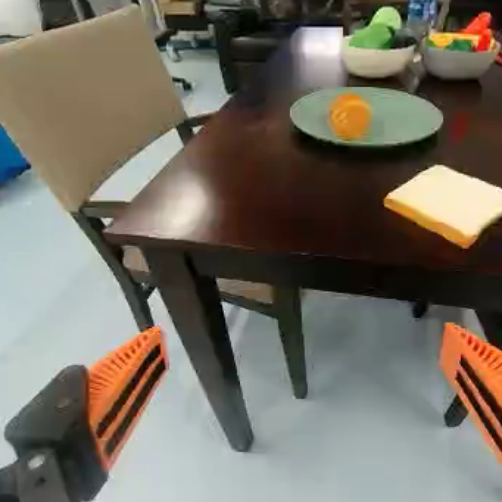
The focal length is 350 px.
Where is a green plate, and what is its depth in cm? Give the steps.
Pixel: (405, 118)
Opposite edges: (290, 117), (442, 117)
Size in the image = 442 - 290 = 152 px
Real size ≈ 25.1 cm
Distance = focal length · real size / size in the image = 350 · 25.1 / 152 = 57.8 cm
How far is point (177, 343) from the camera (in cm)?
114.3
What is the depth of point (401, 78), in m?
0.769
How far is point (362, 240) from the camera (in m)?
0.371
